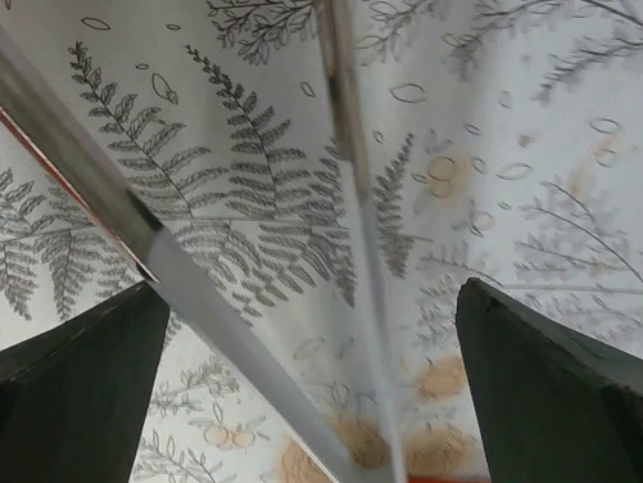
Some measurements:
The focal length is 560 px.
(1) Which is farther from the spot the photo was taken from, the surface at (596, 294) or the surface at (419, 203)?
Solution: The surface at (596, 294)
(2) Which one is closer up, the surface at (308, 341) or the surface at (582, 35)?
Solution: The surface at (582, 35)
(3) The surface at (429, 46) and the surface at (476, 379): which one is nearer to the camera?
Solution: The surface at (476, 379)
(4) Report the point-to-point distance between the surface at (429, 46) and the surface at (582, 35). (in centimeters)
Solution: 5cm
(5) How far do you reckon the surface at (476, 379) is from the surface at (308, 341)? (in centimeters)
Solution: 7cm
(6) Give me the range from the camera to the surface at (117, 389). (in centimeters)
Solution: 11cm
